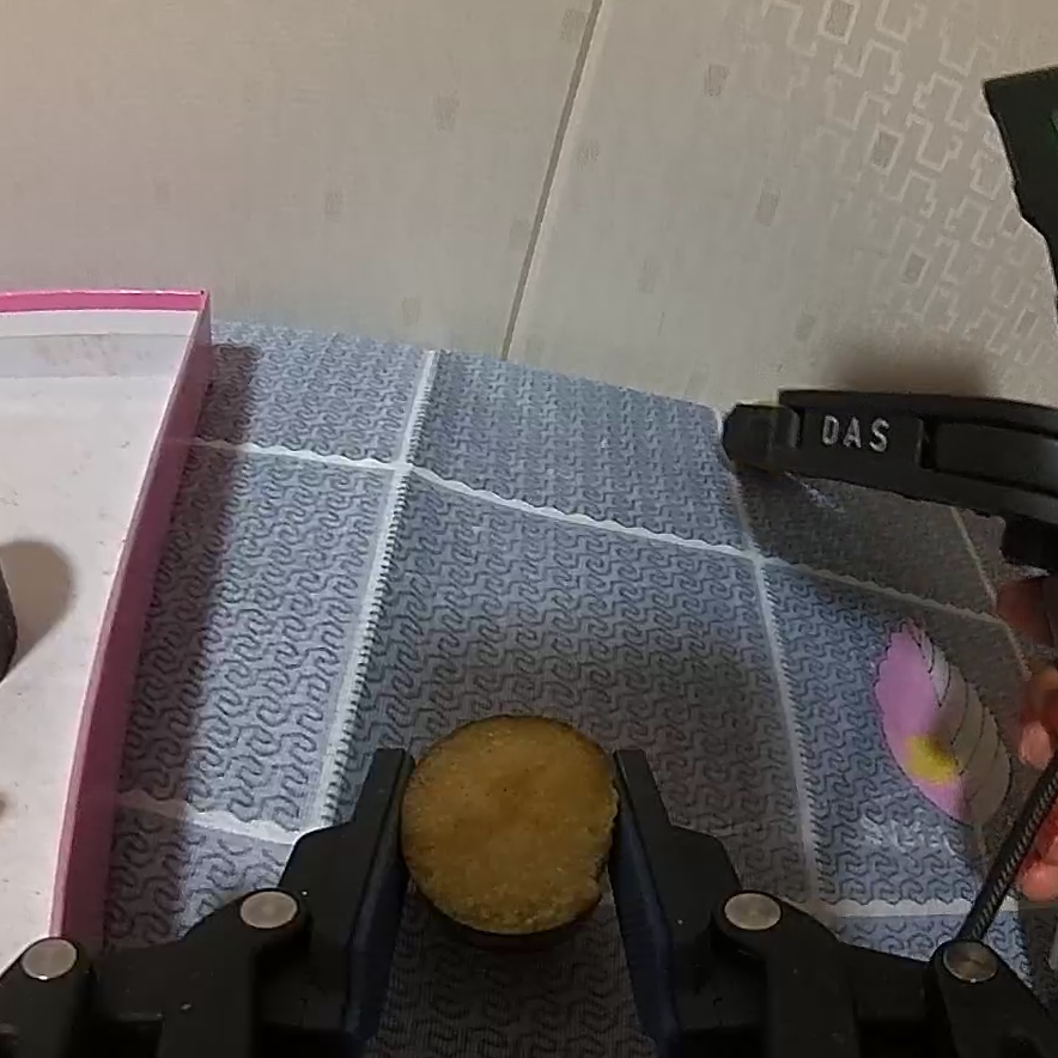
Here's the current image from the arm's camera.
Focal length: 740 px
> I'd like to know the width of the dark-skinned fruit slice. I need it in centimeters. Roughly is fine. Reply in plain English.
3 centimetres or so.
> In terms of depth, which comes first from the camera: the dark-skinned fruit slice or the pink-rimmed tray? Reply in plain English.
The closer one is the dark-skinned fruit slice.
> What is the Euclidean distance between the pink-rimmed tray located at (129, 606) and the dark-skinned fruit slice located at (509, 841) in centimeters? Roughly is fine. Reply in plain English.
Looks like 8 centimetres.
